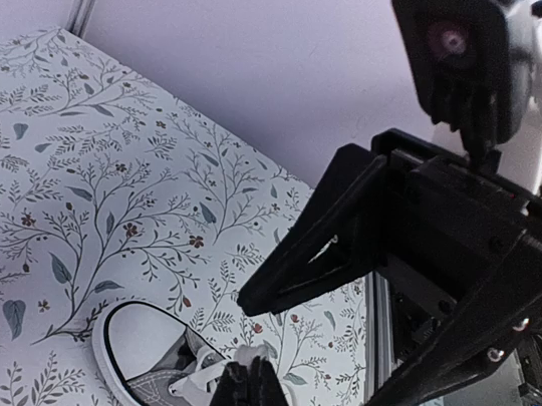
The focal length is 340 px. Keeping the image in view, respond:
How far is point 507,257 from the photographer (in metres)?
0.087

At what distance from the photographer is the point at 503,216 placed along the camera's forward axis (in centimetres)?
9.8

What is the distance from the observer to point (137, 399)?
0.648 feet

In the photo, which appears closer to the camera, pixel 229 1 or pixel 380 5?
pixel 380 5

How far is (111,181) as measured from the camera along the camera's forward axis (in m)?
0.354

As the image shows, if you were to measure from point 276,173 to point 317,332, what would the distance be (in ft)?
0.916

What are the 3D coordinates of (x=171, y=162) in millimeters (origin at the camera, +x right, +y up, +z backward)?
(-131, 53, -435)

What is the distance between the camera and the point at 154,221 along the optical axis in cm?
35.5

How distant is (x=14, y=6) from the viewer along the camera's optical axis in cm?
36.7

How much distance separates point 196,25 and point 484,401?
0.851 m

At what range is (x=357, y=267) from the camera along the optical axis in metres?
0.159

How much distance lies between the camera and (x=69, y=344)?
21.8 centimetres

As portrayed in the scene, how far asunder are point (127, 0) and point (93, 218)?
452 mm

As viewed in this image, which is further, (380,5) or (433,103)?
(380,5)

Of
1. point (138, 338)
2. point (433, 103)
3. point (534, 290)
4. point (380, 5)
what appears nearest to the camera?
point (534, 290)

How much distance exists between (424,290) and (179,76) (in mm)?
571

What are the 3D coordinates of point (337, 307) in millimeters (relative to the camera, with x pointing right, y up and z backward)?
(89, -137, -432)

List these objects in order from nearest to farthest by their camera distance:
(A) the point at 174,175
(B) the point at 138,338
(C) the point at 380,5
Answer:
(B) the point at 138,338 → (A) the point at 174,175 → (C) the point at 380,5

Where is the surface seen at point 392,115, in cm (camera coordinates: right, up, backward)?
(21.3, 15.0, -55.7)

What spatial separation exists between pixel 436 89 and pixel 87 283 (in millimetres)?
288

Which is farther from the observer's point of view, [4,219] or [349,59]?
[349,59]

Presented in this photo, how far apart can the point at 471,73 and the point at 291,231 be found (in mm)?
82

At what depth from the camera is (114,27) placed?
1.806 ft
